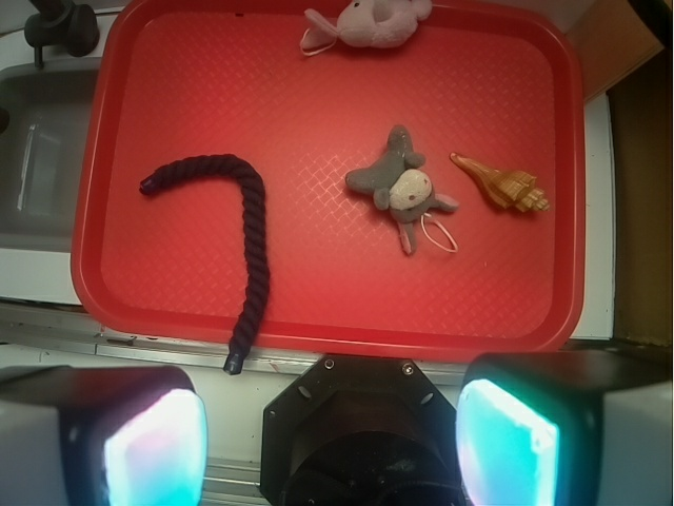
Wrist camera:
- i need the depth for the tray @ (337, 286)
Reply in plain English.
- Maybe 27.6 cm.
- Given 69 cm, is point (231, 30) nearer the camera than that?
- yes
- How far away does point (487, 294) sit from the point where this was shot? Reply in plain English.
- It's about 27.2 cm away.
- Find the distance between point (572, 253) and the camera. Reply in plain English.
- Point (572, 253) sits about 26.0 cm away.
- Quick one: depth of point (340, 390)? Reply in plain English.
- Around 25.4 cm.
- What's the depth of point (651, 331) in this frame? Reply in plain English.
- About 23.9 cm.
